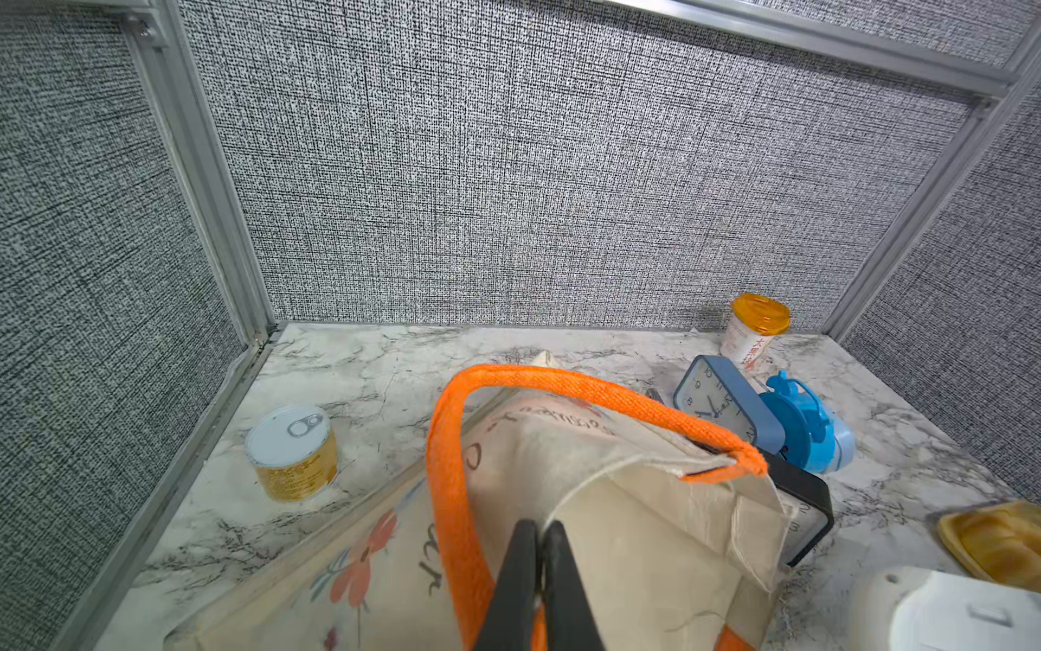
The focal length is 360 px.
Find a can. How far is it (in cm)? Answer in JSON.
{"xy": [290, 444], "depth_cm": 36.2}
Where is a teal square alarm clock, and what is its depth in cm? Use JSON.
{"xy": [717, 396], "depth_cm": 48.3}
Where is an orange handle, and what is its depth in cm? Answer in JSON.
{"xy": [471, 584], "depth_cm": 9.1}
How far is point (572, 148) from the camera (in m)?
0.553
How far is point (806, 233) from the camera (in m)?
0.711
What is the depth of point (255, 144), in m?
0.478
